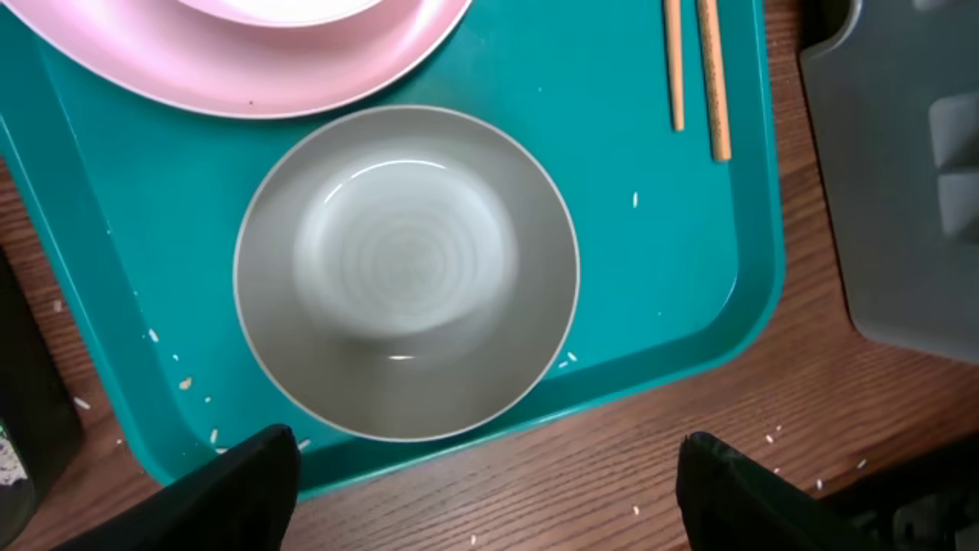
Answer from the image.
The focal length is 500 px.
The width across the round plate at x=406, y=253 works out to 12 centimetres.
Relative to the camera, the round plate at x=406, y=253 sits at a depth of 22 centimetres.
